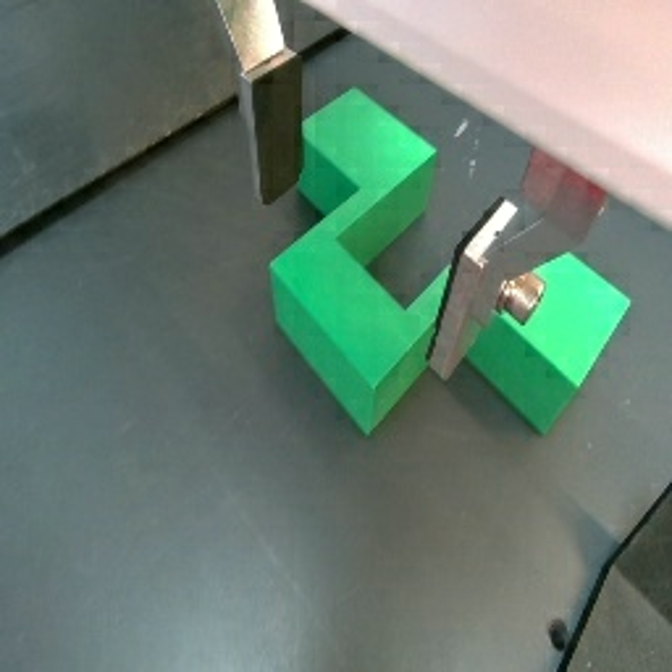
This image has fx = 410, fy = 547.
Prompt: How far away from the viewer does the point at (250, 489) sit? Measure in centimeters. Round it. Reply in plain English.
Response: Measured from the camera, the point at (250, 489) is 16 cm away.

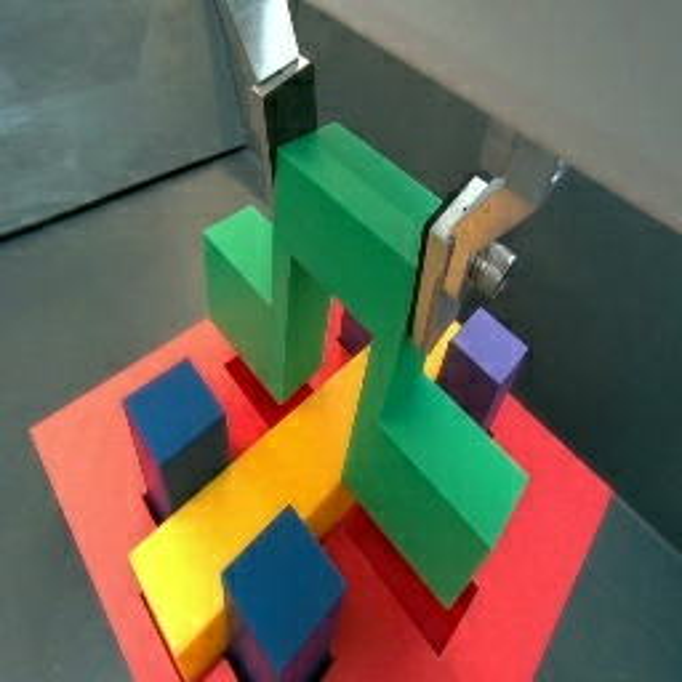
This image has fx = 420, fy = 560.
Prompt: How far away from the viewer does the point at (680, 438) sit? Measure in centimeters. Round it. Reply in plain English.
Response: Measured from the camera, the point at (680, 438) is 27 cm away.

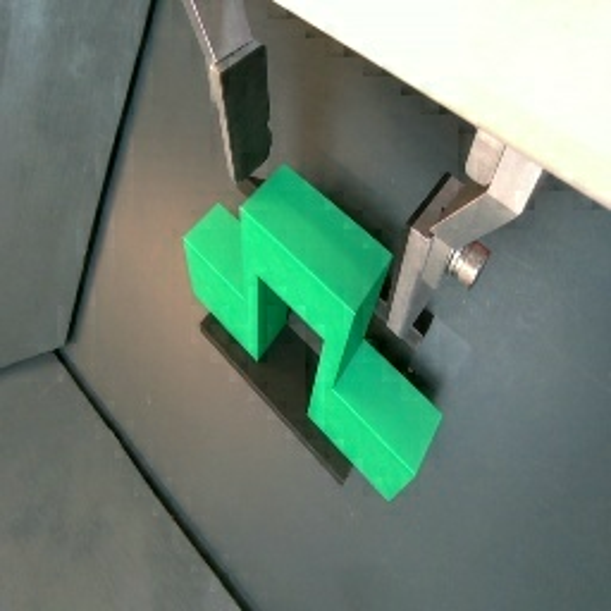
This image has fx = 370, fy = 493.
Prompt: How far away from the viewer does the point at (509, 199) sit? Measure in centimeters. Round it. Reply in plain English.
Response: Measured from the camera, the point at (509, 199) is 9 cm away.

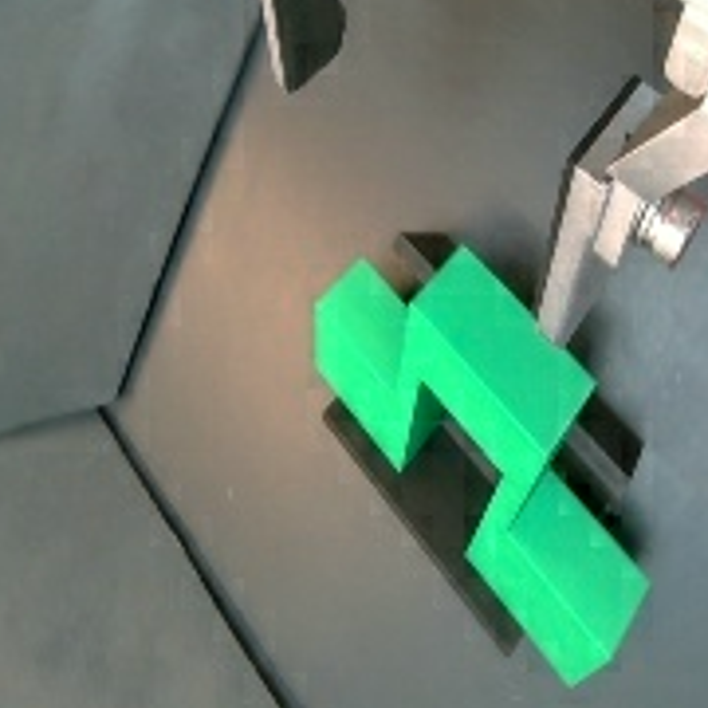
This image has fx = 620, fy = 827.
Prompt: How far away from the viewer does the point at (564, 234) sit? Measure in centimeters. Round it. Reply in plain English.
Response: Measured from the camera, the point at (564, 234) is 11 cm away.

